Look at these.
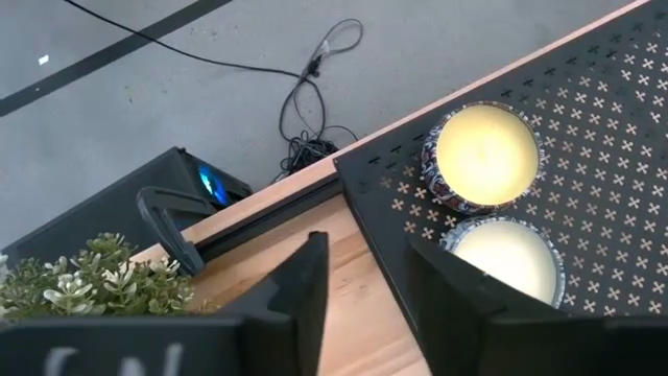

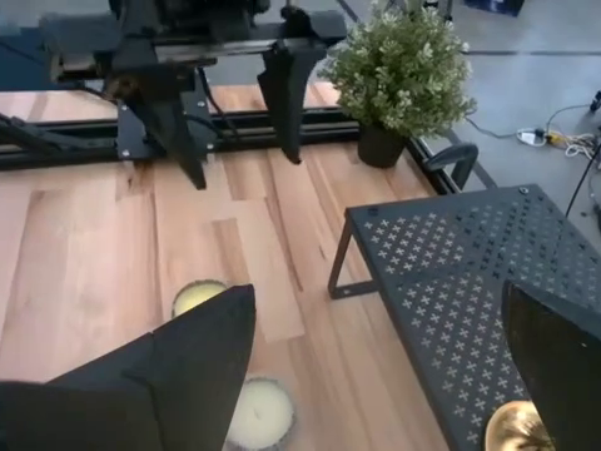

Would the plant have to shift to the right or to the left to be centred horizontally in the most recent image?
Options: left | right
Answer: left
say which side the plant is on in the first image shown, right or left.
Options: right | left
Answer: left
